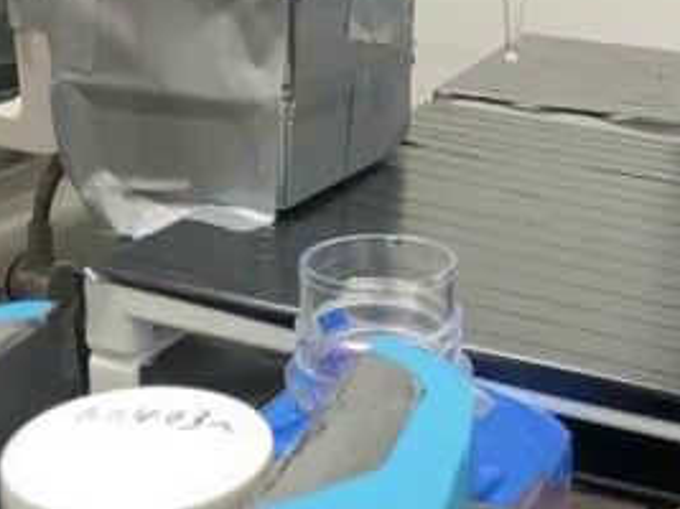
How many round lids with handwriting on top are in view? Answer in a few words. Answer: Just one
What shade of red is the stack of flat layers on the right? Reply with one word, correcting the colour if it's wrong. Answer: Grey
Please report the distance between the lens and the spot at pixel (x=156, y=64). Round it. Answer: approximately 0.37 metres
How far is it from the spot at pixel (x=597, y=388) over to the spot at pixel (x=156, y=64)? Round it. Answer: approximately 0.18 metres
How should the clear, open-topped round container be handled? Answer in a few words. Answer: Gently, keeping it upright
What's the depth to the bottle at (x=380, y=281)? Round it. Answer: approximately 0.24 metres
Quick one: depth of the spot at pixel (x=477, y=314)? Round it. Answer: approximately 0.30 metres
